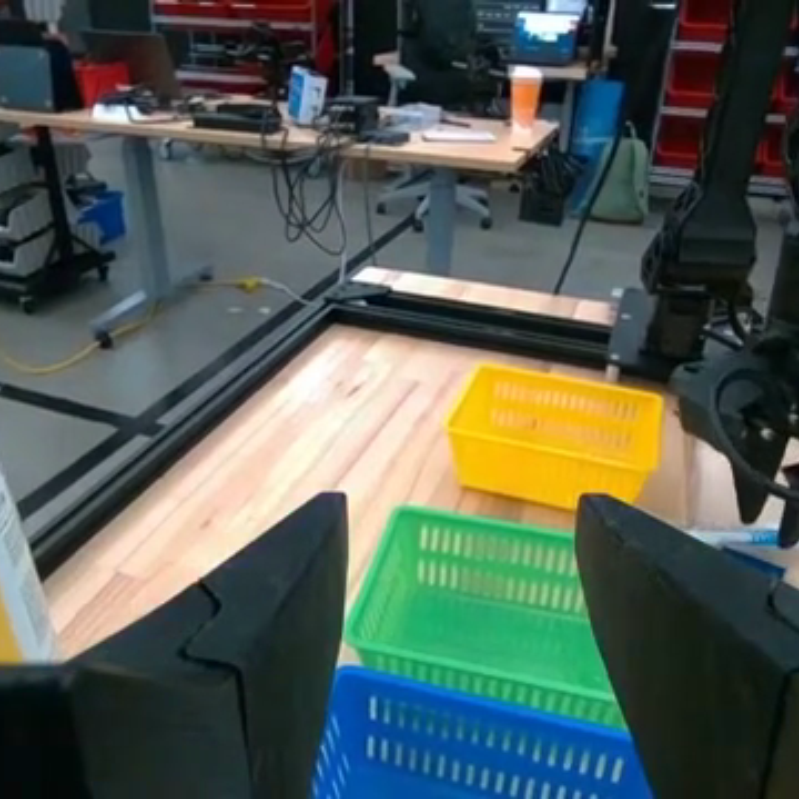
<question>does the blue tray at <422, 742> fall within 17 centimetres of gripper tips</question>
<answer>Nope</answer>
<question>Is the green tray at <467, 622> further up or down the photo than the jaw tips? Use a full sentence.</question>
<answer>In the photo, the green tray at <467, 622> appears further down.</answer>
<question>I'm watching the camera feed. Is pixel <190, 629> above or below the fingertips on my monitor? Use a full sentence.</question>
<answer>In the photo, pixel <190, 629> is below the fingertips.</answer>
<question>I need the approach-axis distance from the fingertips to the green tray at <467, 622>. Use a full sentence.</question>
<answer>Looking down the gripper's axis, the fingertips are behind the green tray at <467, 622> by 26.7 centimetres.</answer>
